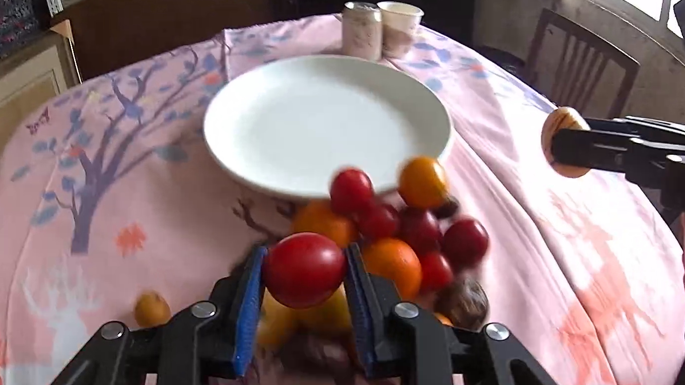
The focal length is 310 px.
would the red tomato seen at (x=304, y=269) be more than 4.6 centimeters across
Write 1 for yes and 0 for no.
0
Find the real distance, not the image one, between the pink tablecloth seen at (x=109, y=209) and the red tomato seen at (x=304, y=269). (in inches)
9.8 inches
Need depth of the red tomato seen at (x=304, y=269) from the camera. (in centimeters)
10.3 centimeters
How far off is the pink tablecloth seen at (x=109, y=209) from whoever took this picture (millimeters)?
259 millimeters
